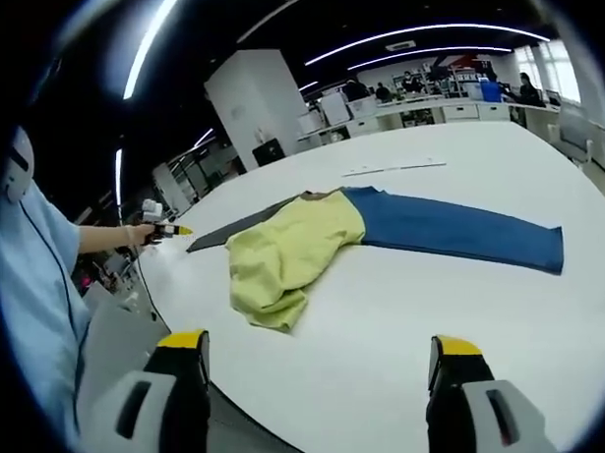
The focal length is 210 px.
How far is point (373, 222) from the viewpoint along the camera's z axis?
319mm

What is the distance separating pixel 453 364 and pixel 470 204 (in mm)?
300

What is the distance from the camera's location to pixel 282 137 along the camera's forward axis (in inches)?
106.68

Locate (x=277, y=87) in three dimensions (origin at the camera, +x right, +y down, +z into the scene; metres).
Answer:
(-0.404, -2.111, 2.630)

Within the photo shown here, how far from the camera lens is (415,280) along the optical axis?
20.1cm

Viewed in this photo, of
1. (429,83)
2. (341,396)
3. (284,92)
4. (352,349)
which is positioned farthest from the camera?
(429,83)

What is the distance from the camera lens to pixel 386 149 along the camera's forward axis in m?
0.656

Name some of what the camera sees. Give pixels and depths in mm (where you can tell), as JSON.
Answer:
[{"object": "long black template sheet", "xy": [231, 230]}, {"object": "crumpled yellow garment", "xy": [286, 254], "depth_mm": 325}, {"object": "light blue sleeve", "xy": [59, 228]}, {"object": "long blue sheet", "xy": [457, 230], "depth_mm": 224}]

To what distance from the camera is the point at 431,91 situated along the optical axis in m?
3.834

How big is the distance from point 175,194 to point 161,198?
1.445 ft

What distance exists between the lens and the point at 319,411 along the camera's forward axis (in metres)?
0.126

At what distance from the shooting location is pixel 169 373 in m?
0.057

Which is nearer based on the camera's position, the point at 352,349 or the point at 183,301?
the point at 352,349

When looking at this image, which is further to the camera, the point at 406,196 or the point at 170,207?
the point at 170,207

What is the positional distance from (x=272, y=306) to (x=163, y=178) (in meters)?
6.270

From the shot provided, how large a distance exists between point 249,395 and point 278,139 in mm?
2871

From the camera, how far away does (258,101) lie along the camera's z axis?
2461 millimetres

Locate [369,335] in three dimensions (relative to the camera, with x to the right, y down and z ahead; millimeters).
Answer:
(64, 106, 174)
